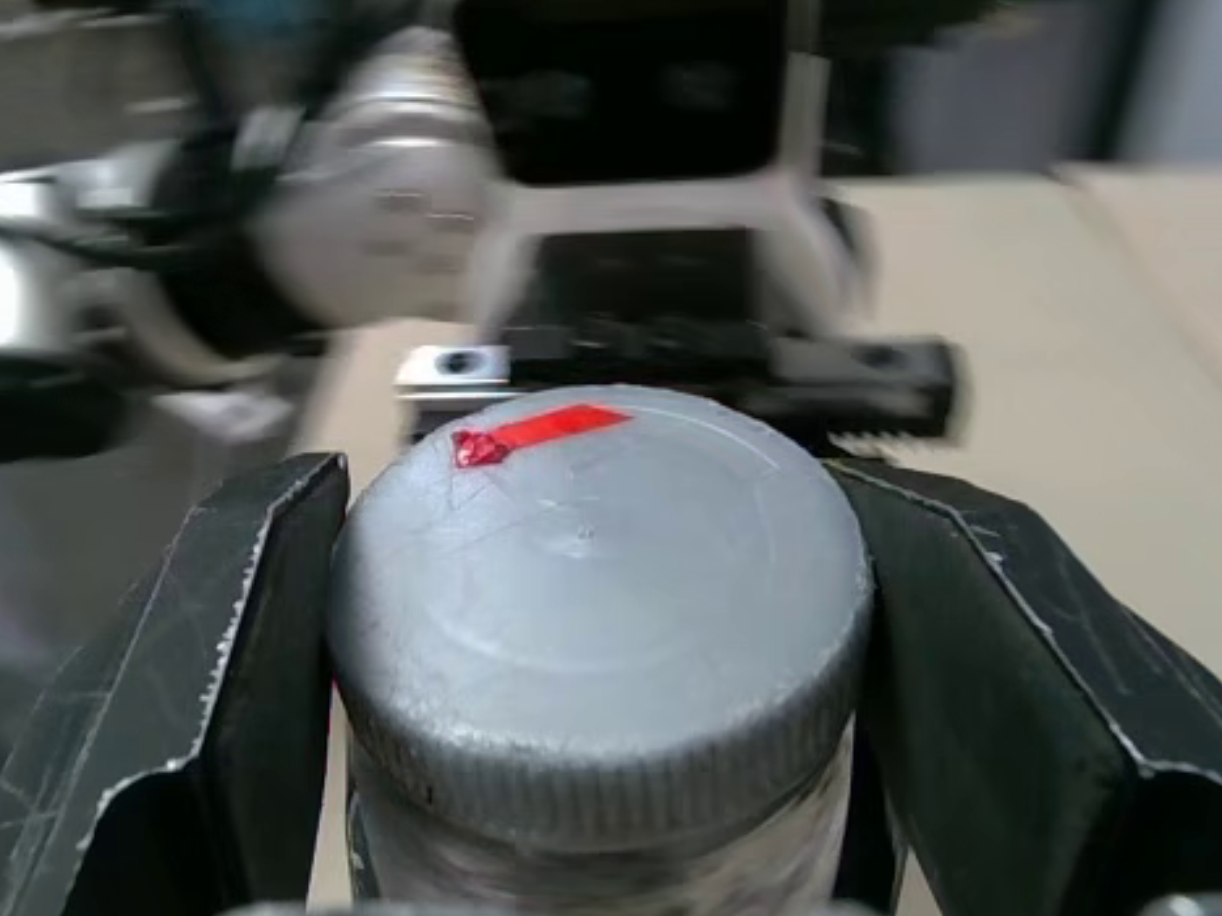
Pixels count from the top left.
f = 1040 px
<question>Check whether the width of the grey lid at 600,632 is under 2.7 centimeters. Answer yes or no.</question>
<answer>No</answer>
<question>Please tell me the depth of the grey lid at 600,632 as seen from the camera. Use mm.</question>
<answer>~82 millimeters</answer>
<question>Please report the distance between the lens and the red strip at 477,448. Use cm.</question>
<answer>~10 centimeters</answer>
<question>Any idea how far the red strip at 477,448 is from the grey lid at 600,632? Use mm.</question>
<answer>~22 millimeters</answer>
